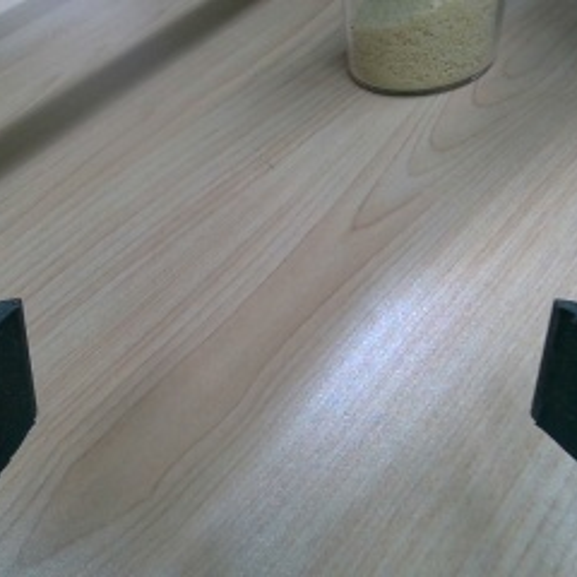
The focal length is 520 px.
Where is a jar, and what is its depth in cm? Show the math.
Location: (421, 44)
Edge pixels: (347, 48), (496, 48)
Span in pixels = 496 - 347 = 149 px
True span ≈ 5.5 cm
Distance from the camera = focal length * true span / span in pixels = 520 * 5.5 / 149 = 19.2 cm
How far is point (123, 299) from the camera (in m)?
0.17
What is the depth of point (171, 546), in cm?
11.3
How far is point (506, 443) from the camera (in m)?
0.11
